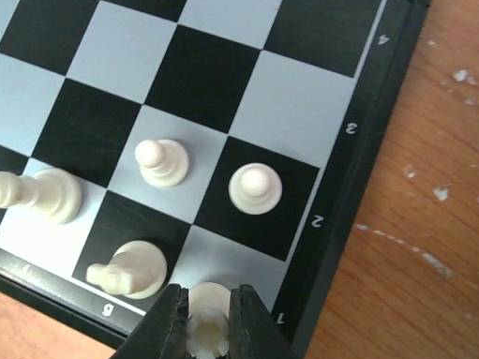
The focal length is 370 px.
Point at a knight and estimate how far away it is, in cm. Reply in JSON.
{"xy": [128, 270], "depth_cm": 9.1}
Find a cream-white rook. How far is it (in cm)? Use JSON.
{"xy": [209, 327], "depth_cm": 8.5}
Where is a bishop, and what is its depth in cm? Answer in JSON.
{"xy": [35, 195], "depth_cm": 10.7}
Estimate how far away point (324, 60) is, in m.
0.12
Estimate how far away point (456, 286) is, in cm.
12.0
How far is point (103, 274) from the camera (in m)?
0.09
